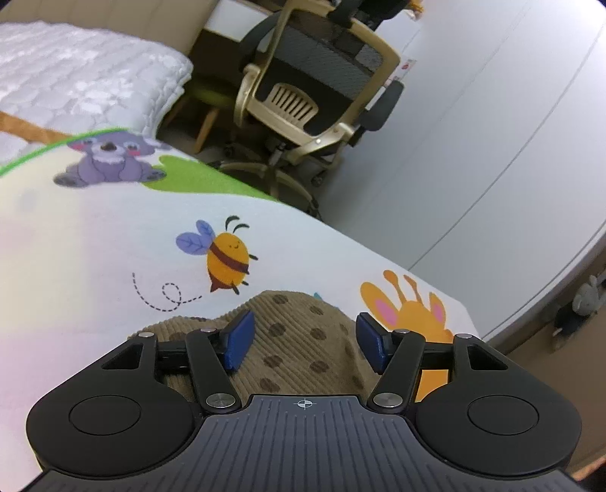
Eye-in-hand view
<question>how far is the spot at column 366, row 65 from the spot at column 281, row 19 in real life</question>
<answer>Around 14.0 inches.</answer>
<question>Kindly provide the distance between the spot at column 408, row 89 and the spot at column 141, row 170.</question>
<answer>The distance is about 51.2 inches.</answer>
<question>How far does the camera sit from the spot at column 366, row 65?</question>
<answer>Depth: 33.2 inches.</answer>
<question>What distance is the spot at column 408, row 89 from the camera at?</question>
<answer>Roughly 44.4 inches from the viewpoint.</answer>
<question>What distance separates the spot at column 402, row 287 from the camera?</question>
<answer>The spot at column 402, row 287 sits about 14.1 inches away.</answer>
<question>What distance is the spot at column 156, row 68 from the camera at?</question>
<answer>Depth: 19.7 inches.</answer>
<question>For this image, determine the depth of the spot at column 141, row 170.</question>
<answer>Estimated at 9.1 inches.</answer>
